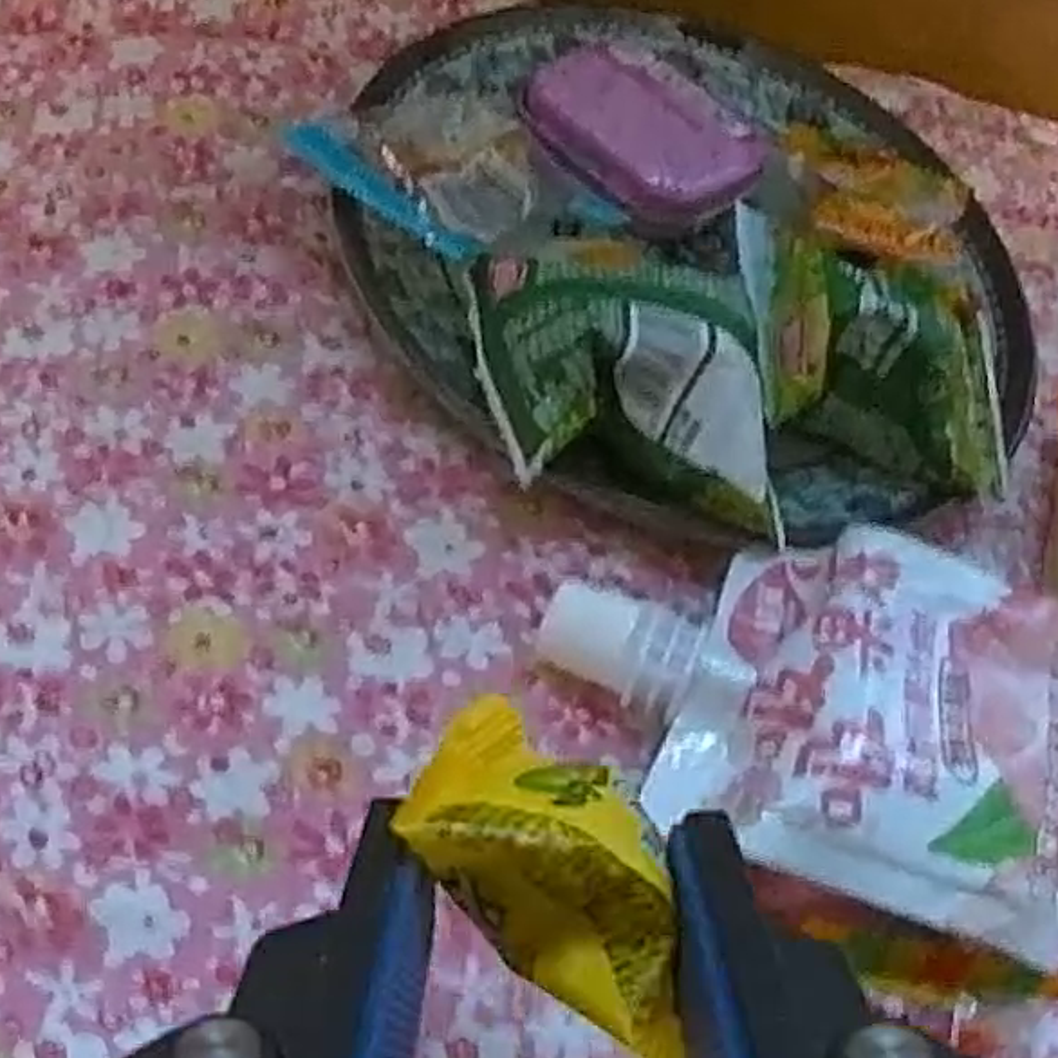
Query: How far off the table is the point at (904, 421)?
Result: ~17 mm
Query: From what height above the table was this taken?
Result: ~165 mm
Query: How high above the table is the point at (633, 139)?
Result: ~17 mm
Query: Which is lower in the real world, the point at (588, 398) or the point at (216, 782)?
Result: the point at (216, 782)
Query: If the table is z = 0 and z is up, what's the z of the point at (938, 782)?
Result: ~36 mm
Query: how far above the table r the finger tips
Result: ~41 mm
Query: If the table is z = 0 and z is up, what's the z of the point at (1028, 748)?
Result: ~35 mm
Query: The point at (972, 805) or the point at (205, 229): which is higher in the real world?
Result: the point at (972, 805)
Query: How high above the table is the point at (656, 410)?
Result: ~26 mm
